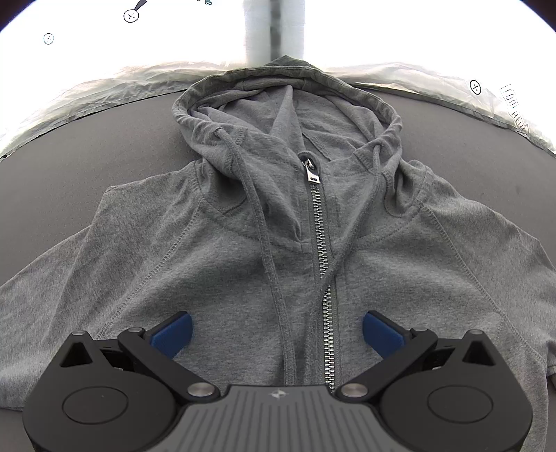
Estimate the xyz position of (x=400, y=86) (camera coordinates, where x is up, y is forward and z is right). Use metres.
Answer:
(0.265, 0.313, 0.194)

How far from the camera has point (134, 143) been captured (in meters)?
0.257

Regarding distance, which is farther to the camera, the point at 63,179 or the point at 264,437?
the point at 63,179

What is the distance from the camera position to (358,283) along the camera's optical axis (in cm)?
15.4

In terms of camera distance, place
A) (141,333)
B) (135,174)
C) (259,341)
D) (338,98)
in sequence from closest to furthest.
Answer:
(141,333) → (259,341) → (135,174) → (338,98)

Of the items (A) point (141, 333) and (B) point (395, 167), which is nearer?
(A) point (141, 333)

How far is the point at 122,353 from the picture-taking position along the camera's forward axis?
7.9cm

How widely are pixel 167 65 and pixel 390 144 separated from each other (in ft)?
1.213

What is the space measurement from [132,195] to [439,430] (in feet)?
0.748

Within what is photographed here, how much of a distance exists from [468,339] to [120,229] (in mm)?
216

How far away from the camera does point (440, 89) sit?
31.0 centimetres

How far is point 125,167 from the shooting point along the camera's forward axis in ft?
0.767

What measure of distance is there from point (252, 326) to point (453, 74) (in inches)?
19.77

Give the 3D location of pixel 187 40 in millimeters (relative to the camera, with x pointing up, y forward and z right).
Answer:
(326, 277, -137)

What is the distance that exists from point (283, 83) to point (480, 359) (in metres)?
0.339

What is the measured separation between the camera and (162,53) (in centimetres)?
29.3

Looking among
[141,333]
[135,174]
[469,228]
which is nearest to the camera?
[141,333]

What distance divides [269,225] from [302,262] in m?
0.032

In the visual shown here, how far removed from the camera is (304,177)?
18.4 centimetres

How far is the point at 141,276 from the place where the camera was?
15.7 centimetres

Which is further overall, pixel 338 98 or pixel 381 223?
pixel 338 98

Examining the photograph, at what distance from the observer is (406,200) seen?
18.2 cm

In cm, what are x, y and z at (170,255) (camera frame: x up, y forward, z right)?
(-0.1, 16.4, -7.2)
